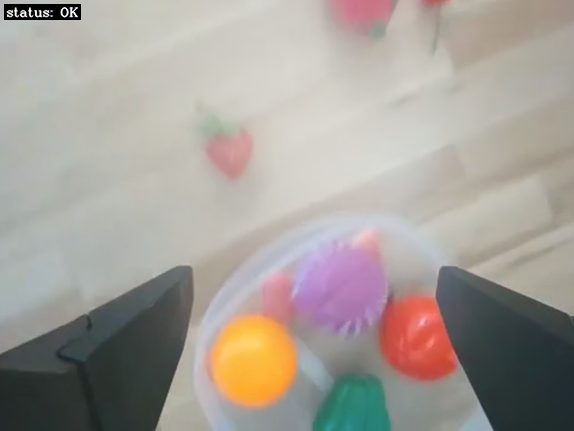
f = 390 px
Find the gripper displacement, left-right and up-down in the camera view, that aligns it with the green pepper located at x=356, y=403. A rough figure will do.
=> right 3 cm / down 15 cm
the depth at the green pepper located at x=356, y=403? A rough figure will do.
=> about 25 cm
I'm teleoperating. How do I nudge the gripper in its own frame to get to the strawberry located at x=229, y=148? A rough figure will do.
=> left 5 cm / up 1 cm / forward 15 cm
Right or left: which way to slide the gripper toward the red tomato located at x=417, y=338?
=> right
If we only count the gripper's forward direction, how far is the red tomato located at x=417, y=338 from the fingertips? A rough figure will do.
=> about 9 cm
